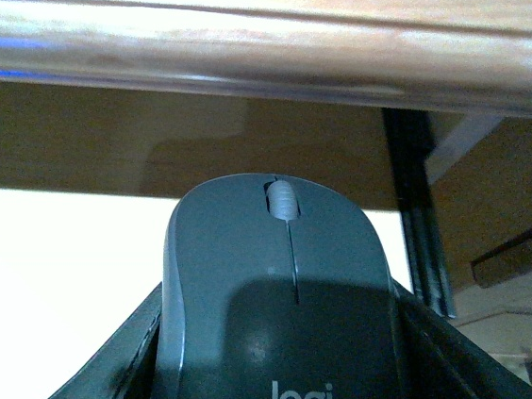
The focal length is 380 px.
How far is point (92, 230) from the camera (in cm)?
14.5
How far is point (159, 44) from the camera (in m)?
0.079
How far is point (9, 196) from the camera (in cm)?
15.1
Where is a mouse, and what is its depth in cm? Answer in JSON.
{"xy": [279, 334], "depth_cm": 7.2}
